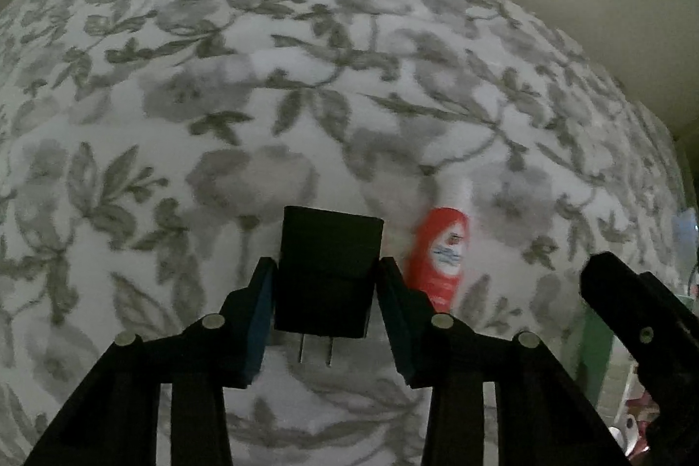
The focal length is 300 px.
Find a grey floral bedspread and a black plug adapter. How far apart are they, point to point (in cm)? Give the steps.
Grey floral bedspread: pixel (129, 134), depth ~ 15.2 cm
Black plug adapter: pixel (329, 251), depth ~ 11.3 cm
Gap across the image ~ 13.3 cm
Depth gap = 15.2 - 11.3 = 3.9 cm
Straight-line distance = sqrt(gap across the image**2 + depth gap**2) = sqrt(13.3**2 + 3.9**2) = 13.9 cm
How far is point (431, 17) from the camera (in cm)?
21.6
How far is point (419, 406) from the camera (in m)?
0.12
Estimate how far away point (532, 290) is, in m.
0.14
